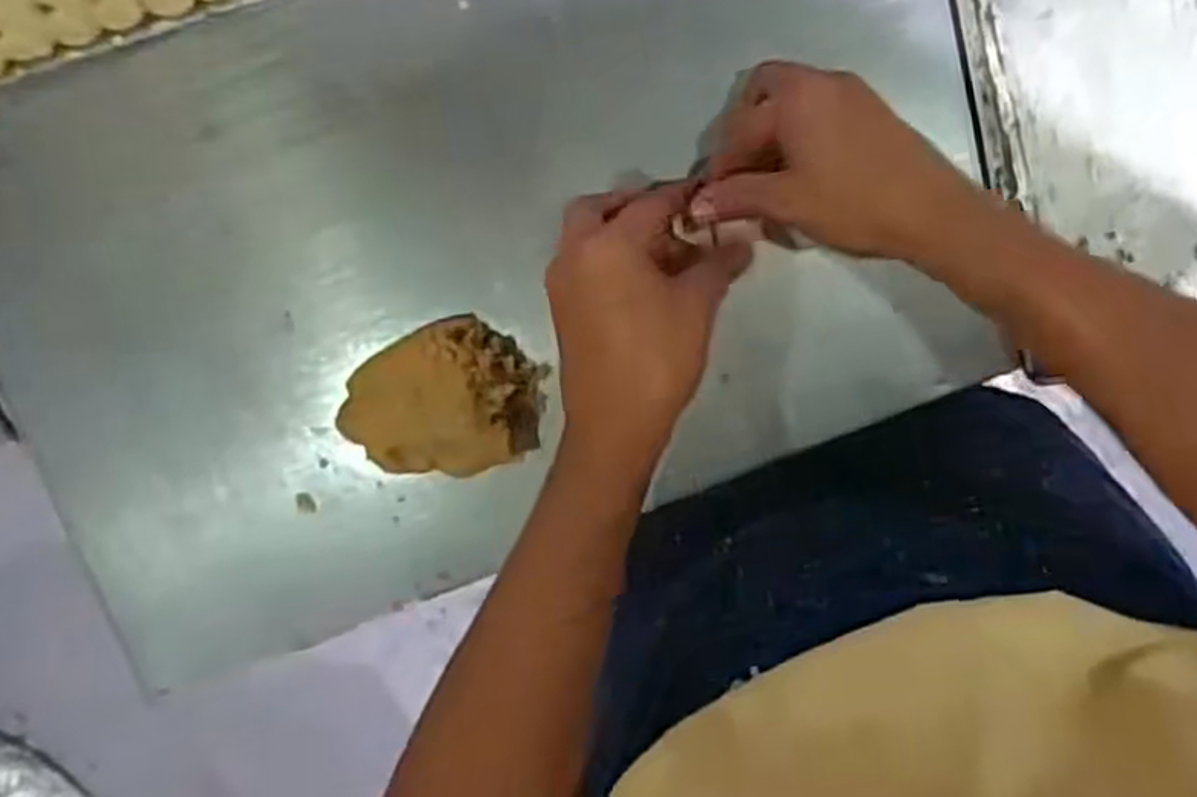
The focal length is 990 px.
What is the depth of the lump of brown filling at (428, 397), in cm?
58.9
